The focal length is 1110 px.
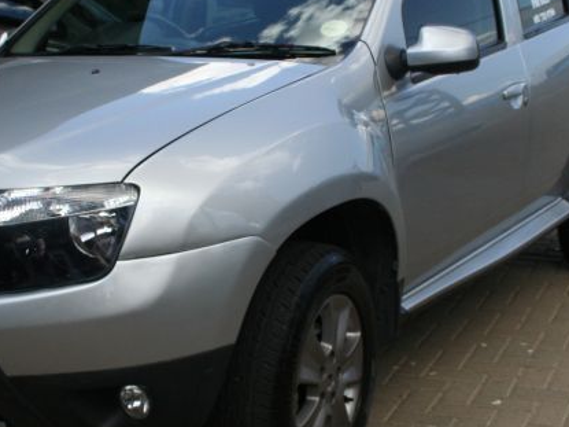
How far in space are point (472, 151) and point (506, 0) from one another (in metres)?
0.83

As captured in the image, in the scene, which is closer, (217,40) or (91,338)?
(91,338)

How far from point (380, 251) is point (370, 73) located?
1.91 ft

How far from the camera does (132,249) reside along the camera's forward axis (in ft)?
8.90

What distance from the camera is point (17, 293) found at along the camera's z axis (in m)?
2.73

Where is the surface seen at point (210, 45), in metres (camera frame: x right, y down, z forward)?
(-0.25, -0.57, 3.77)

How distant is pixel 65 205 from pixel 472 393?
2.03m

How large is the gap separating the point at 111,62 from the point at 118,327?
131 centimetres

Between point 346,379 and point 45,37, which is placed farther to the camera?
point 45,37

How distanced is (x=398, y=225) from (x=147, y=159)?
3.45ft

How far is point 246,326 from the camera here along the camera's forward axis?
294 centimetres

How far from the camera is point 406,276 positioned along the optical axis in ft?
12.3

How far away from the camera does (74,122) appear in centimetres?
304

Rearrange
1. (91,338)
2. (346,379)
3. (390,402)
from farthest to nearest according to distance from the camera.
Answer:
(390,402)
(346,379)
(91,338)

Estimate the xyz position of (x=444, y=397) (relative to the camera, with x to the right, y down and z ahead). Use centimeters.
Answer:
(59, 68, 414)

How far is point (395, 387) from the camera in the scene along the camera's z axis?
422 centimetres

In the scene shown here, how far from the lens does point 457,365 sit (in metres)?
4.46

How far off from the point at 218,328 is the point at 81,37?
1.78 m

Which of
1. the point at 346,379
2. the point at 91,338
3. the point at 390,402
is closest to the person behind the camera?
the point at 91,338

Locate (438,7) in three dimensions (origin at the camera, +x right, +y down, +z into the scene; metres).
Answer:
(0.56, -0.75, 4.08)

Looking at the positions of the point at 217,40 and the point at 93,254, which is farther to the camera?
the point at 217,40

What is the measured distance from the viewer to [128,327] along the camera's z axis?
2.71 m

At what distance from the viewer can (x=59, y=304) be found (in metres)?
2.69
